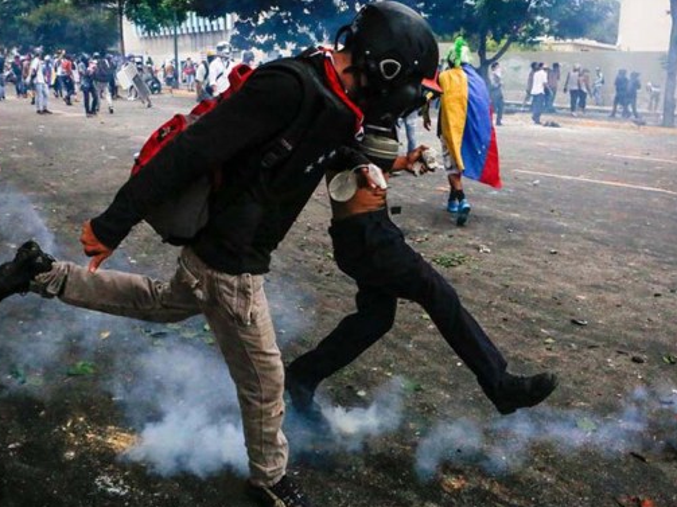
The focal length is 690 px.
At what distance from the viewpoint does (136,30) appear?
63.3 meters

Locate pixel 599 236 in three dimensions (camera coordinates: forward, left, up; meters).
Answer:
(7.41, -2.75, 0.18)

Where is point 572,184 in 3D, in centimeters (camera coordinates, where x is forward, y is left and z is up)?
(1038, -345, 101)

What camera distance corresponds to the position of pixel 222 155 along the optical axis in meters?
2.07

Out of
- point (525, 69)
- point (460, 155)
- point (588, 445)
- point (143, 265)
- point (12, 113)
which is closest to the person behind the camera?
point (588, 445)

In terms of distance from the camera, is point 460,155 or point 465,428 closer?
point 465,428

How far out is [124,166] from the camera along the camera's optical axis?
34.9ft

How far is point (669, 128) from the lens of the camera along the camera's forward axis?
22151mm

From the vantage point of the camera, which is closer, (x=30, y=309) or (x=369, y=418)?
(x=369, y=418)

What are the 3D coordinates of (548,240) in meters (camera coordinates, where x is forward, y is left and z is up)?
(7.19, -2.15, 0.14)

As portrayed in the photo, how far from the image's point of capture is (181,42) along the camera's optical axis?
63518 millimetres

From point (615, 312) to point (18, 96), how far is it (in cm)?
3012

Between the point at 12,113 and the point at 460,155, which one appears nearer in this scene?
the point at 460,155

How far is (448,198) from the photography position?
28.3ft

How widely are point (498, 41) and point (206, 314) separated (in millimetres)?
25087

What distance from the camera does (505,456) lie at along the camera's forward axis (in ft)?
10.4

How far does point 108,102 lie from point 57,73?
6338 millimetres

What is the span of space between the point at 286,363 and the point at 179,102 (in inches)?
990

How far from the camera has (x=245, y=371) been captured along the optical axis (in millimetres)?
2395

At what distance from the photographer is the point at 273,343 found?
243 centimetres

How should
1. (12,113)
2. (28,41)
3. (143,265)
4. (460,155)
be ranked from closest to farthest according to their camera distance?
1. (143,265)
2. (460,155)
3. (12,113)
4. (28,41)

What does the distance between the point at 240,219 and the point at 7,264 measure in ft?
3.78

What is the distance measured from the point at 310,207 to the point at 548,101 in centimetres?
2023
